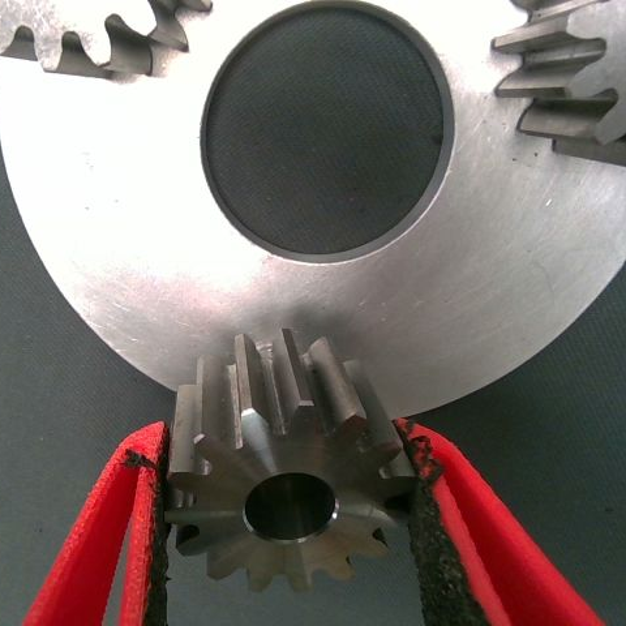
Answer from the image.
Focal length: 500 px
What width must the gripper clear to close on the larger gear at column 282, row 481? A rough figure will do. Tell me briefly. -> 39 mm, roughly.
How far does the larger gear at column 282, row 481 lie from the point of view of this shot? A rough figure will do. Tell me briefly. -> 87 mm, roughly.
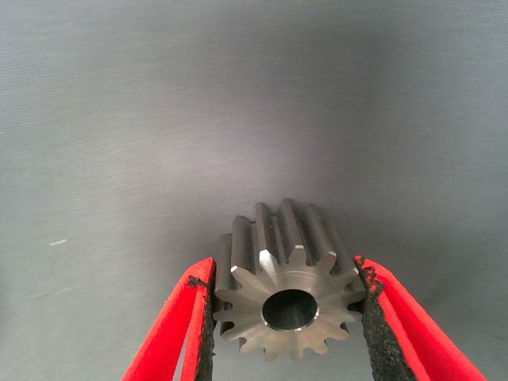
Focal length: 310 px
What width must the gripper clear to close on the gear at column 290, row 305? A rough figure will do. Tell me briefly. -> 39 mm, roughly.
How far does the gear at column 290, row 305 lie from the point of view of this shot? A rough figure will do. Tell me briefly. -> 89 mm, roughly.
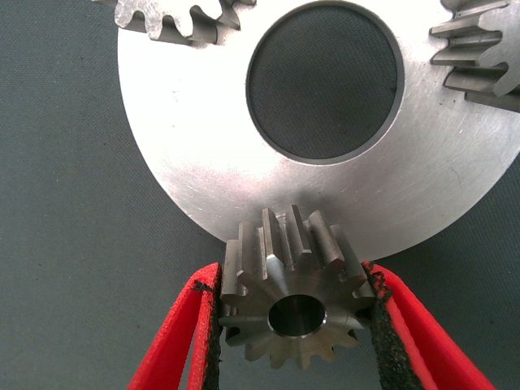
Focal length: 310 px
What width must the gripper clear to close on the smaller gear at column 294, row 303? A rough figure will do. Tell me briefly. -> 39 mm, roughly.
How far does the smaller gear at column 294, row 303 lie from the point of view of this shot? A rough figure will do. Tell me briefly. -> 87 mm, roughly.
